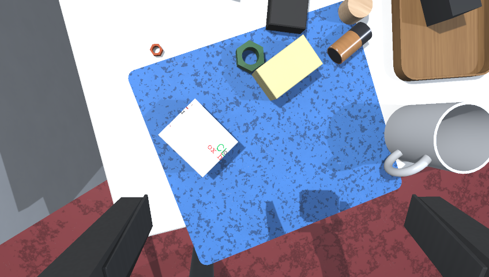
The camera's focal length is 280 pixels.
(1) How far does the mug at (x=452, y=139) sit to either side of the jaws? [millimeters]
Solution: Just about 258 mm right.
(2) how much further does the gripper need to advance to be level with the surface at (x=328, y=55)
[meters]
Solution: Something like 0.307 m.
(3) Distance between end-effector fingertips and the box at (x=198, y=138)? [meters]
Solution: Something like 0.237 m.
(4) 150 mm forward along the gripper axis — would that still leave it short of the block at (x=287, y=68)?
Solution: Yes
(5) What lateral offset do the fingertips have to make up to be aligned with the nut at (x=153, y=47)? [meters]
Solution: Probably 0.120 m left.
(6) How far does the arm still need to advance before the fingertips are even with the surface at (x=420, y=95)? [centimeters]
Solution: 30.7 cm forward.
